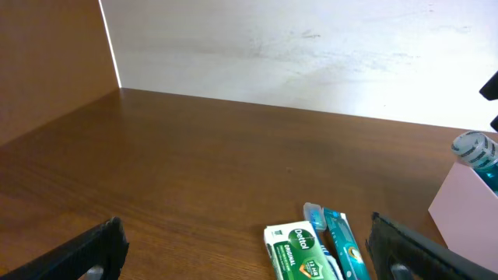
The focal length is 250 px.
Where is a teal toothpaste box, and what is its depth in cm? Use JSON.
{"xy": [353, 267], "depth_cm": 24.6}
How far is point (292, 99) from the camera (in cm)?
63.2
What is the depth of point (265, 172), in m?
0.410
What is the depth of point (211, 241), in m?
0.293
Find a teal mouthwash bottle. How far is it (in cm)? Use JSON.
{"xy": [475, 147], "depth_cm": 25.8}
